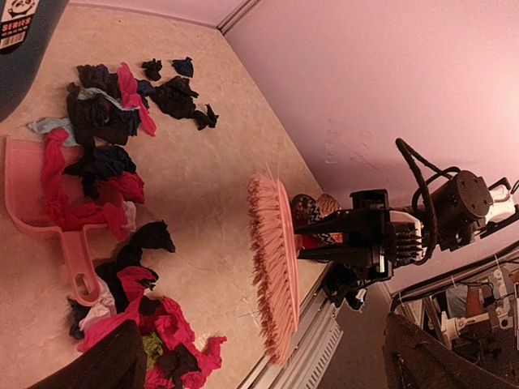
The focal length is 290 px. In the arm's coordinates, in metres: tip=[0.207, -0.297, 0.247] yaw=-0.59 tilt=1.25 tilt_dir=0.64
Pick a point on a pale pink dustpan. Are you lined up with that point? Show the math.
Pale pink dustpan: pixel (24, 156)
Where the gripper would land if lowered straight down: (97, 349)
Gap right in the picture ≈ -0.147 m
Gap up in the picture ≈ 0.173 m
Picture right, in the arm's axes = (cos(yaw), sin(yaw)) = (cos(-0.59), sin(-0.59)) = (0.831, -0.556)
Picture up, in the arm's axes = (-sin(yaw), cos(yaw)) = (0.556, 0.831)
Move = gap right × picture right + gap up × picture up = -0.147 × (0.831, -0.556) + 0.173 × (0.556, 0.831) = (-0.026, 0.225) m
Goal = tip + move = (0.207, -0.297) + (-0.026, 0.225) = (0.181, -0.072) m
Distance to move = √((-0.026)² + 0.225²) = 0.226 m
Lined up (within 0.02 m)? 0.226 ≥ 0.02, so no
